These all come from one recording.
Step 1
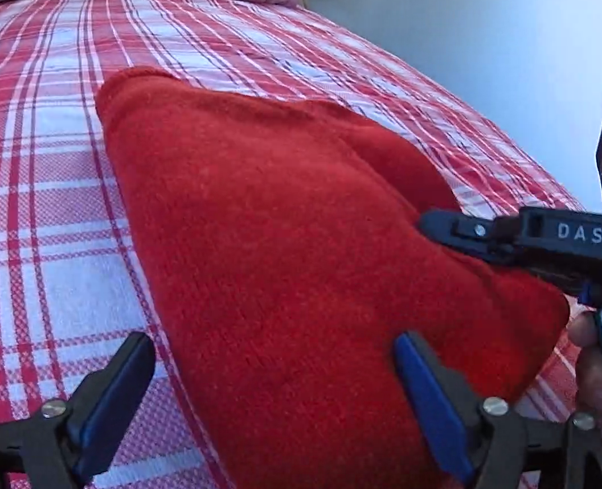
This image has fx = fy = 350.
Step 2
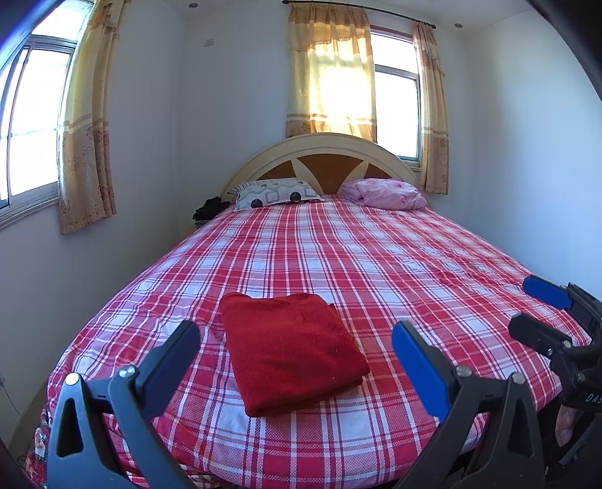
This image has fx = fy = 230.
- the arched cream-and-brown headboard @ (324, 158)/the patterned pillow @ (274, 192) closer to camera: The patterned pillow.
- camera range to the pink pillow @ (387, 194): 1.46 m.
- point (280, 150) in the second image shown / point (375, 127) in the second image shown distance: 0.87 m.
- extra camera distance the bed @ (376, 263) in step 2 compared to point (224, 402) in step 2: 0.42 m.
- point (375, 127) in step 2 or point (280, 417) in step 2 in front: Point (280, 417) in step 2.
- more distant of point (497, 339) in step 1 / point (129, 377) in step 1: Point (497, 339) in step 1.
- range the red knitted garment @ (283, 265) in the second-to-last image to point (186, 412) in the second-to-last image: 0.07 m.
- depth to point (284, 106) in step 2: 1.70 m.
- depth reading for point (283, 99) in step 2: 1.67 m.
